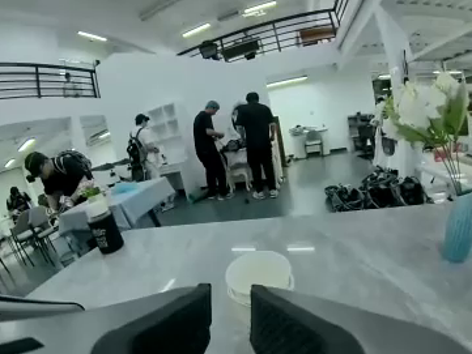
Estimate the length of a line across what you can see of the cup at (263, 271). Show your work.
Actual span ~ 7.4 cm
Edges: (226, 287), (287, 261)
Apparent span = sqrt((287 - 226)**2 + (287 - 261)**2) = 66 px
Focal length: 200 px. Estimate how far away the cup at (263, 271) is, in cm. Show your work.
Distance from the camera = focal length * actual span / apparent span = 200 * 7.4 / 66 = 22.4 cm
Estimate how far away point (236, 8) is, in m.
4.48
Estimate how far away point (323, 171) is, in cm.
371.6
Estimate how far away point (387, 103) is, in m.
0.27
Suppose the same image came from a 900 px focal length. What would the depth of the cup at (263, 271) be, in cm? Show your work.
Distance from the camera = focal length * actual span / apparent span = 900 * 7.4 / 66 = 100.9 cm
